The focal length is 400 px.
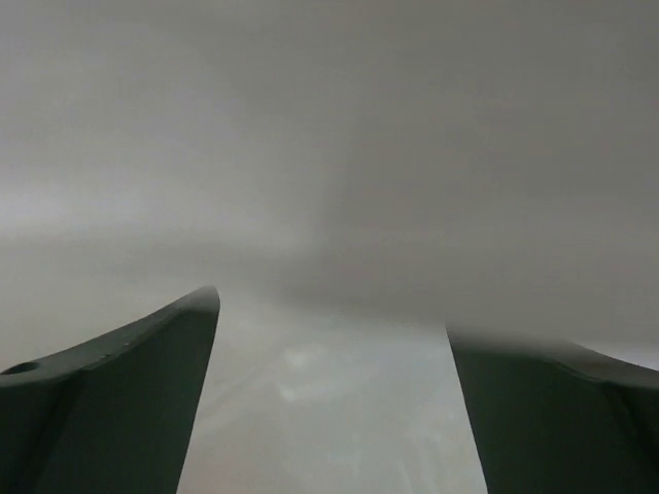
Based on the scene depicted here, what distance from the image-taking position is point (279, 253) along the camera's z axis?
0.275 metres

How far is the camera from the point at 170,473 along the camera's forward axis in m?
0.108

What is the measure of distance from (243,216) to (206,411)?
15.1 centimetres

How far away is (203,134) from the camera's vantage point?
26.8cm

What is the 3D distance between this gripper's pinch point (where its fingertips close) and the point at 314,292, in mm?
127

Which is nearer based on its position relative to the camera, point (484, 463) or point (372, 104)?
point (484, 463)

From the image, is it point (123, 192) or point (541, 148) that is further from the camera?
point (123, 192)

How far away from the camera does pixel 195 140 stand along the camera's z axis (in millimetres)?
270

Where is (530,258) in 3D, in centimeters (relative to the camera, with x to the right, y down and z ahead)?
(12.6, 0.7, 25.0)

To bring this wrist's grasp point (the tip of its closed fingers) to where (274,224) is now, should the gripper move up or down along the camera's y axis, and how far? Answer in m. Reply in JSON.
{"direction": "up", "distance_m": 0.032}

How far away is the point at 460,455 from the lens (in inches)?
11.07

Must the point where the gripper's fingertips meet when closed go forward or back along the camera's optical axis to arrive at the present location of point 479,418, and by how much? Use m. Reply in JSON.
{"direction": "back", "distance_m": 0.034}

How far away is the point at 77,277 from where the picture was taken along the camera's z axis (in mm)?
303

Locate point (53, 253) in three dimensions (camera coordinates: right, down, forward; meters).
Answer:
(-0.209, 0.005, 0.302)

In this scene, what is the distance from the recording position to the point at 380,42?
241 millimetres

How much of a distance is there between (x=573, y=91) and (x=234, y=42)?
0.676ft

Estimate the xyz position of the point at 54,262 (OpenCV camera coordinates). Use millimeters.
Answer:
(-209, 12, 304)

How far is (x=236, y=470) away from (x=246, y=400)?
0.059 metres

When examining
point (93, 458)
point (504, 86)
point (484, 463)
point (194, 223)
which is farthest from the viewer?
point (194, 223)

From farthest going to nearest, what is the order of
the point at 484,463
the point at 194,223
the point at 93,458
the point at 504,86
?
the point at 194,223, the point at 504,86, the point at 484,463, the point at 93,458

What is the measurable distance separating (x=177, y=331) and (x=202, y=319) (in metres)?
0.021

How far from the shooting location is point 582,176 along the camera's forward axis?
238mm

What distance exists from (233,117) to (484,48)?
0.523 ft

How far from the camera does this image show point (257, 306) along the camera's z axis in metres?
0.284

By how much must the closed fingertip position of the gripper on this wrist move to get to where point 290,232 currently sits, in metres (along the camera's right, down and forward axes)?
(-0.025, -0.027, 0.121)

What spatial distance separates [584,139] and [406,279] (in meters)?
0.135
